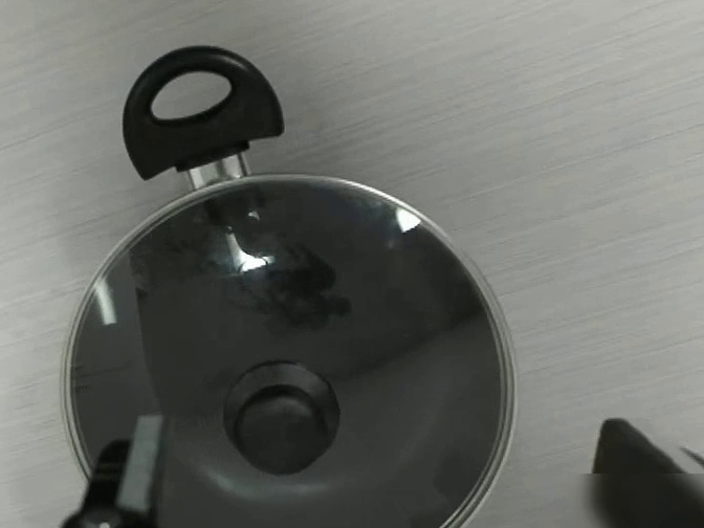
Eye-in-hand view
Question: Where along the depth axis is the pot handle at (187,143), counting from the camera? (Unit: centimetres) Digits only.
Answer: 40.2

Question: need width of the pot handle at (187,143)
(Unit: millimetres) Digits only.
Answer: 80

